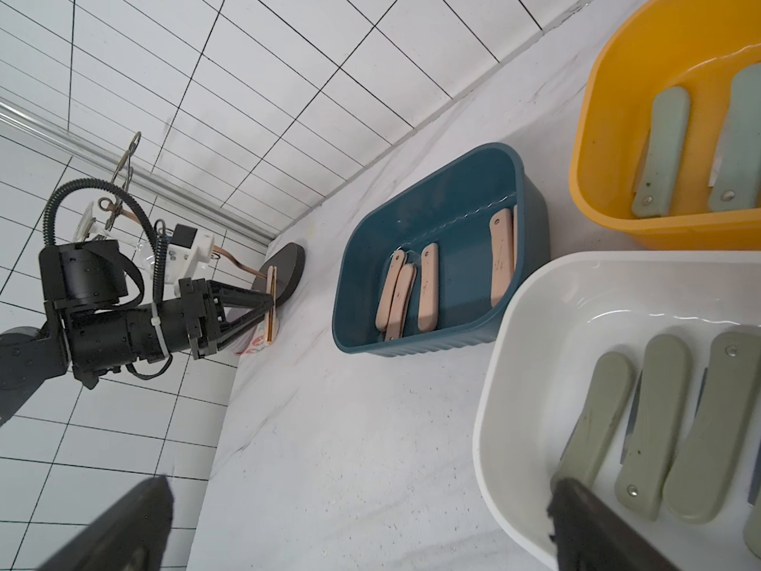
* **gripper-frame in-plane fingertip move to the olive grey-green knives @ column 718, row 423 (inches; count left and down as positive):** -7.5, +2.7
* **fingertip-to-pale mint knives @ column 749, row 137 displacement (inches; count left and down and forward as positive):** -9.3, -2.2, +7.3
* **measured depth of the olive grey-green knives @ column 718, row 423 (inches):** 8.1
